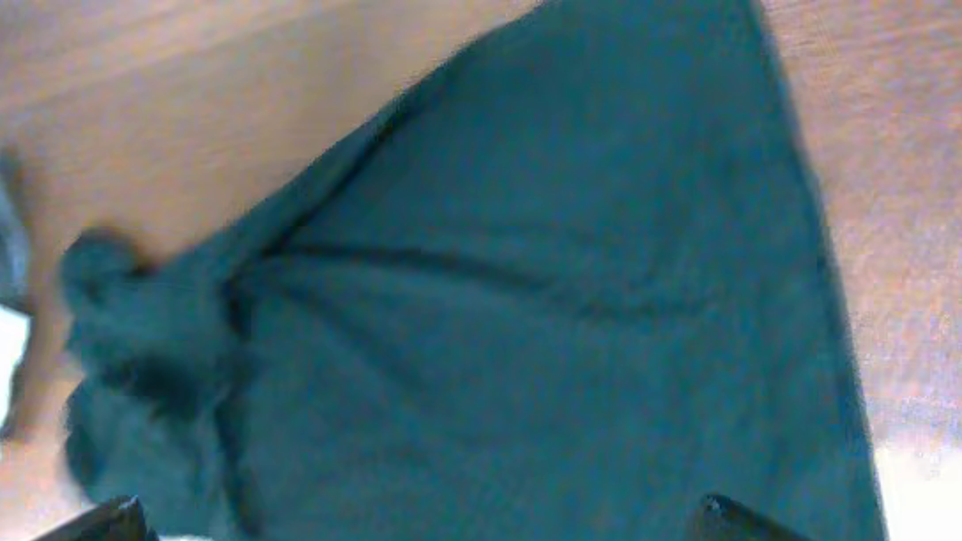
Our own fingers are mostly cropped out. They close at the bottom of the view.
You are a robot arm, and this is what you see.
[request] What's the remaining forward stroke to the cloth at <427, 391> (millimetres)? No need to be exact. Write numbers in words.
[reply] Two hundred twenty-four millimetres
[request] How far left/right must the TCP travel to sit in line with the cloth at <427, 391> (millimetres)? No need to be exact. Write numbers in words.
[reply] Five millimetres right
